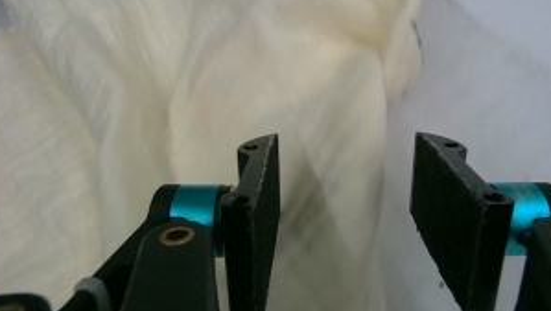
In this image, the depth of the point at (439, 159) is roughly 8.5 centimetres.
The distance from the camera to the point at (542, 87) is 13.1 centimetres.
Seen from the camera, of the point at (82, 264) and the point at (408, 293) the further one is the point at (82, 264).
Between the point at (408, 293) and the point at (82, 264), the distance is 11.4 centimetres.
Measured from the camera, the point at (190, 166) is 14.0 centimetres away.
